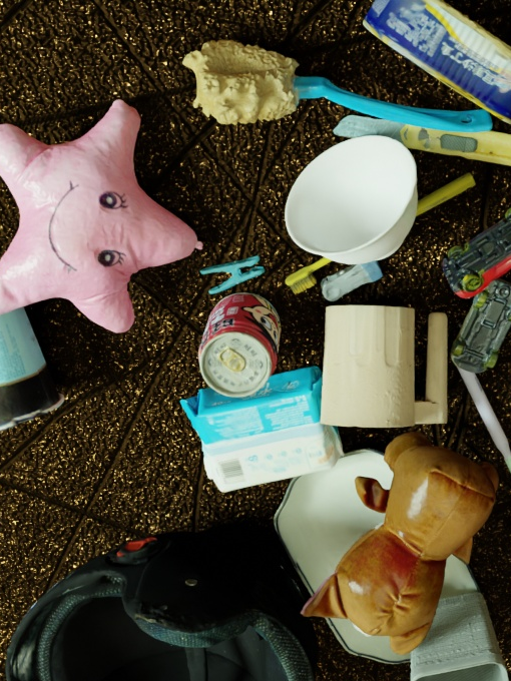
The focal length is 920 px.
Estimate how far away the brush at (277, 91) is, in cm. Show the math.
Edge pixels: (195, 103), (489, 115)
Actual span parallel to the image plane ≈ 23.9 cm
Span in the image = √((489 - 195)² + (115 - 103)²) = 294 px
Depth = focal length · actual span / span in the image = 920 · 23.9 / 294 = 74.8 cm
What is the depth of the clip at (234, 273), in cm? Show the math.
Edge pixels: (208, 291), (264, 270)
Actual span parallel to the image plane ≈ 5.4 cm
Span in the image = √((264 - 208)² + (291 - 270)²) = 60 px
Depth = focal length · actual span / span in the image = 920 · 5.4 / 60 = 82.8 cm
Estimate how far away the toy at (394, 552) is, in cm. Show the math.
Edge pixels: (446, 448), (362, 632)
Actual span parallel to the image plane ≈ 18.7 cm
Span in the image = √((446 - 362)² + (632 - 448)²) = 202 px
Depth = focal length · actual span / span in the image = 920 · 18.7 / 202 = 85.2 cm
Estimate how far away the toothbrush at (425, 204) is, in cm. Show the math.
Edge pixels: (289, 288), (474, 180)
Actual span parallel to the image plane ≈ 19.0 cm
Span in the image = √((474 - 289)² + (288 - 180)²) = 214 px
Depth = focal length · actual span / span in the image = 920 · 19.0 / 214 = 81.7 cm
